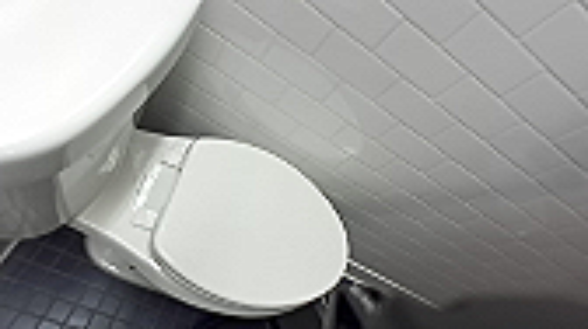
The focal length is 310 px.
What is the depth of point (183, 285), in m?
0.57
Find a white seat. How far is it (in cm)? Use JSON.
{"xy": [250, 243], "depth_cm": 63.5}
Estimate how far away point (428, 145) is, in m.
0.67
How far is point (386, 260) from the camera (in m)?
1.08
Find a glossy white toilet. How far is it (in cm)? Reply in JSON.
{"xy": [208, 225], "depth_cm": 60.4}
